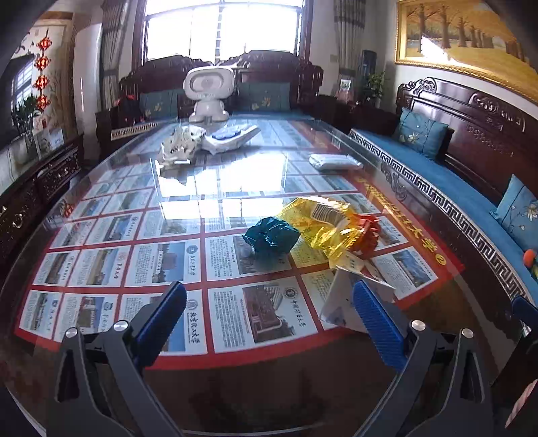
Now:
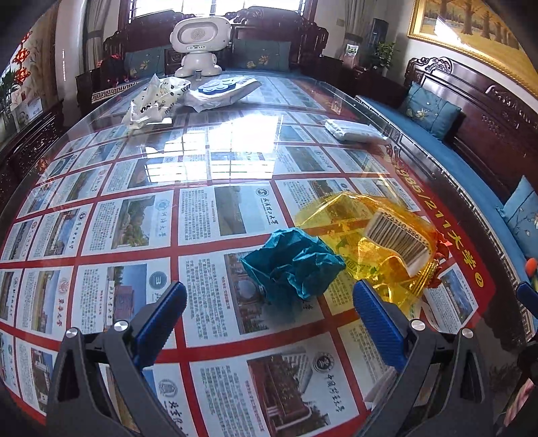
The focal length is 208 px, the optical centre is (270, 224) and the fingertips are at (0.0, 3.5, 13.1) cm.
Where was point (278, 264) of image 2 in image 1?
[260, 232]
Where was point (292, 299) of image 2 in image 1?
[270, 255]
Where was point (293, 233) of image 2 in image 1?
[270, 217]
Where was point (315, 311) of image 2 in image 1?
[286, 264]
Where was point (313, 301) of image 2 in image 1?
[284, 259]
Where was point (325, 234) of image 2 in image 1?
[294, 223]
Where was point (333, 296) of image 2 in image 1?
[299, 258]
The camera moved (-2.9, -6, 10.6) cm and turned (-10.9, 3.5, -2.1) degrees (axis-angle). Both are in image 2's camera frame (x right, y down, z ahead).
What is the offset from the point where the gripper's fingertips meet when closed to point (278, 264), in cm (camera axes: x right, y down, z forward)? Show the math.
Match in image 1: (260, 232)
Lens distortion: small
Corrected for the turn = (260, 232) rotated by (10.9, -3.5, 2.1) degrees = (247, 192)
Shift in y = 192 - 264 = -72 px
Pixels from centre = 192 - 224 = -32 px
Depth = (focal length · move down - pixels from centre · move ahead) / shift = (208 · (-6) - (-32) · 10.6) / (-72) = (-1248 - (-339.2)) / (-72) = -908.8 / (-72) = 12.6 cm
Right of the camera = (x - centre x) · depth / focal length = (278 - 270) · 12.6 / 208 = 0.5 cm
Down from the camera = (y - centre y) · depth / focal length = (264 - 224) · 12.6 / 208 = 2.4 cm
From the fingertips = (right, down, depth) - fingertips = (0.5, 2.4, 12.6) - (0.0, 3.5, 13.1) = (0.5, -1.1, -0.5) cm
If I closed now, would that point be between the fingertips? maybe
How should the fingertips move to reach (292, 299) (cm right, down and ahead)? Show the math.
Match in image 1: (270, 255)
Lens distortion: small
Corrected for the turn = (270, 255) rotated by (10.9, -3.5, 2.1) degrees = (257, 215)
Shift in y = 215 - 299 = -84 px
Pixels from centre = 215 - 224 = -9 px
Depth = (focal length · move down - pixels from centre · move ahead) / shift = (208 · (-6) - (-9) · 10.6) / (-84) = (-1248 - (-95.4)) / (-84) = -1152.6 / (-84) = 13.7 cm
Right of the camera ≈ 1.5 cm
Down from the camera ≈ 5.1 cm
From the fingertips = (right, down, depth) - fingertips = (1.5, 5.1, 13.7) - (0.0, 3.5, 13.1) = (1.5, 1.6, 0.6) cm
If I closed now, would that point be between the fingertips? maybe
